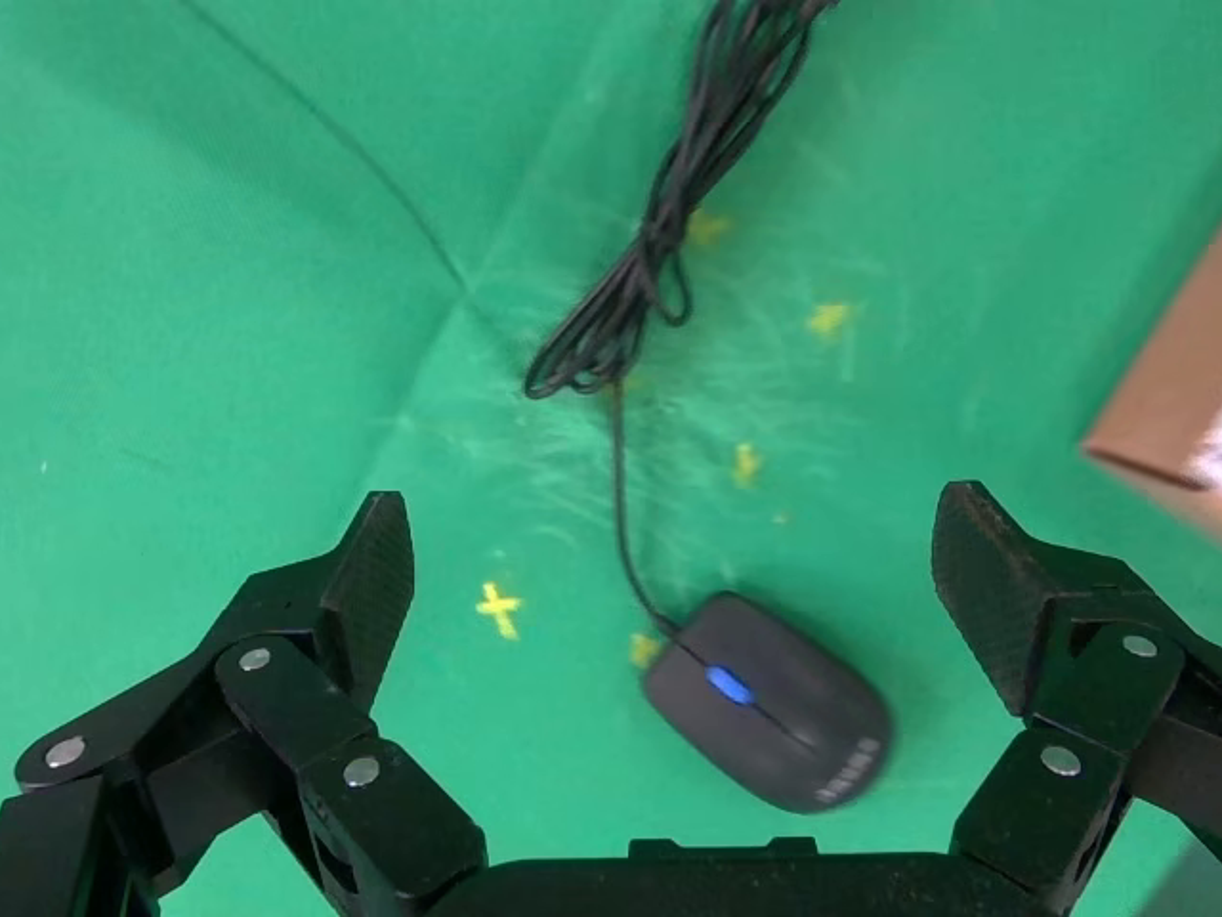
Prompt: Estimate the black mouse's real width, not how big it looks in the image.
Response: Approximately 0.061 meters.

Prompt: If I'm looking through this camera, how far away is the black mouse?
Response: Approximately 0.314 meters.

